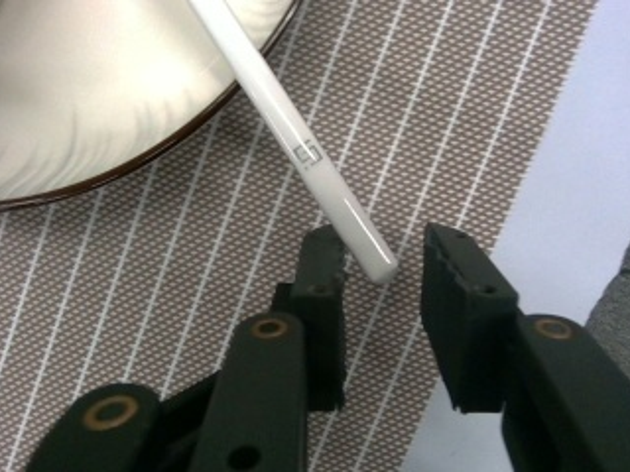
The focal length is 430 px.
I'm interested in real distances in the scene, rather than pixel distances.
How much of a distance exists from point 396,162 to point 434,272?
0.045 metres

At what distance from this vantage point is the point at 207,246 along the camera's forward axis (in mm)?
131

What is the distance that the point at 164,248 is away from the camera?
0.132 meters

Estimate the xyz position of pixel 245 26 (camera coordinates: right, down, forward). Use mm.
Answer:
(-18, -54, 111)

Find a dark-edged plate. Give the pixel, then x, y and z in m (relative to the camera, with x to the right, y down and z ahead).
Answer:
[77, 148], at (-0.062, -0.023, 0.117)

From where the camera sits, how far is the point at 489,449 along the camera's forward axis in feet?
0.416

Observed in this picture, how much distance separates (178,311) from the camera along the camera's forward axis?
13.3 centimetres

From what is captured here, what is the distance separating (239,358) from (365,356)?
0.072 meters

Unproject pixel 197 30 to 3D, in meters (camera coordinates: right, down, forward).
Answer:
(-0.031, -0.055, 0.117)

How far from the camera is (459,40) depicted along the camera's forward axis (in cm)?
11.8

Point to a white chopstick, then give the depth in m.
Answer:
(278, 109), 0.084 m

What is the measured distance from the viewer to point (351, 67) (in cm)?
12.2

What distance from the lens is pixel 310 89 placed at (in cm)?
12.4

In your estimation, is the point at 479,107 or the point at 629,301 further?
the point at 629,301

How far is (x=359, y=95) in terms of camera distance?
0.401 ft

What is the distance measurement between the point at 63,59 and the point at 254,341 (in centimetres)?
10.7

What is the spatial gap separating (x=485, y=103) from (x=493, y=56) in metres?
0.014

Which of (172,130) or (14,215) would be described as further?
(14,215)

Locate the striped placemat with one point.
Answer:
[174,295]

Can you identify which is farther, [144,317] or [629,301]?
[629,301]
